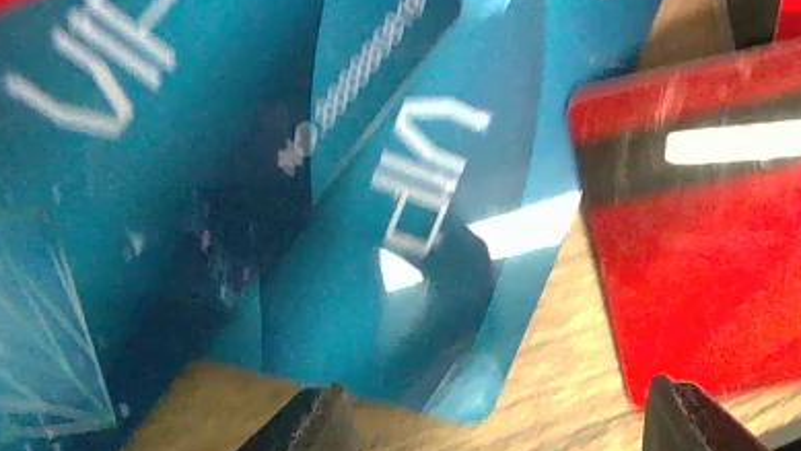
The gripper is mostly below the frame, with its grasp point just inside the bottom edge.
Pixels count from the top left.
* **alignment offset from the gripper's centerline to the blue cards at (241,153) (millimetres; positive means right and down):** -31, -29
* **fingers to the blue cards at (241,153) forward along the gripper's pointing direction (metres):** 0.015
